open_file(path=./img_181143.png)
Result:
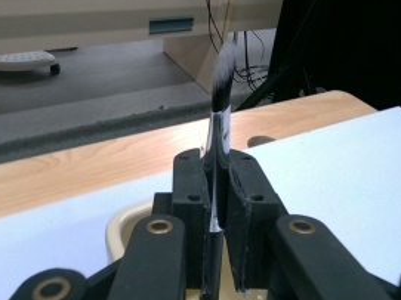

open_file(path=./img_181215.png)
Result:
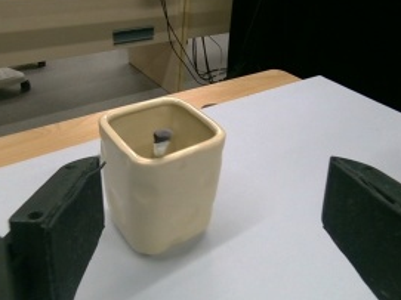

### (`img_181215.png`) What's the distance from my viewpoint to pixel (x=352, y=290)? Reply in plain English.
The camera is 270 millimetres from pixel (x=352, y=290).

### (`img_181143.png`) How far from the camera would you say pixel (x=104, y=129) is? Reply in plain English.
1381 millimetres or so.

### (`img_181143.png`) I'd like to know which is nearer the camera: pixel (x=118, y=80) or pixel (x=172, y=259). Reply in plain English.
Pixel (x=172, y=259), it seems.

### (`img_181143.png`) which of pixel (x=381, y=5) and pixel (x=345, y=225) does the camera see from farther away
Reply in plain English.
Pixel (x=381, y=5) lies farther out.

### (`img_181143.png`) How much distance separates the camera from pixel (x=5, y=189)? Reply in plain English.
The camera is 312 millimetres from pixel (x=5, y=189).

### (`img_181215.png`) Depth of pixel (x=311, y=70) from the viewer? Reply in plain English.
1459 millimetres.

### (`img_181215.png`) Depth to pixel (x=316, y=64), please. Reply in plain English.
It's 1429 millimetres away.

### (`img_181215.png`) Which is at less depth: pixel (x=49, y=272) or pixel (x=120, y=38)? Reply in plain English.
Pixel (x=49, y=272) sits closer.

